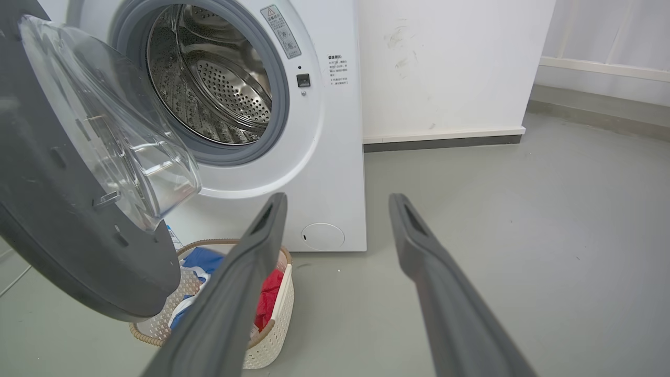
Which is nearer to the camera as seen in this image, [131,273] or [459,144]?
[131,273]

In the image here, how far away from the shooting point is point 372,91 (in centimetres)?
102.3

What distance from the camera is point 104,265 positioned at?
0.650 ft

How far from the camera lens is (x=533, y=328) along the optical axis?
0.523 metres

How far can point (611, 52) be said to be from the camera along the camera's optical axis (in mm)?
1133

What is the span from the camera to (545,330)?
515 millimetres

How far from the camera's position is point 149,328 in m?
0.497

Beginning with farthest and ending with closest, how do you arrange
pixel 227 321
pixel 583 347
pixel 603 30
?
1. pixel 603 30
2. pixel 583 347
3. pixel 227 321

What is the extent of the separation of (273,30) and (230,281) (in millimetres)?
446

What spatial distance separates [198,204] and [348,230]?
0.377m

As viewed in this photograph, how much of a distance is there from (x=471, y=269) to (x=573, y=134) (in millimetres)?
942

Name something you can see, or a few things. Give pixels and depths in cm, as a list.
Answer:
- door (79,246): 18.1 cm
- wicker laundry basket (269,325): 43.9 cm

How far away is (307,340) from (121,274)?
45.4 centimetres

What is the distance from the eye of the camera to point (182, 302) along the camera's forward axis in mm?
555

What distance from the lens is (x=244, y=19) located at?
406 millimetres

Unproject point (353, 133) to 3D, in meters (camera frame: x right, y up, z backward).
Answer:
(0.038, 0.098, -0.489)

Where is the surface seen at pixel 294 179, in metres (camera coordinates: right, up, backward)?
(-0.083, 0.013, -0.565)

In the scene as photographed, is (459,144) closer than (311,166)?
No
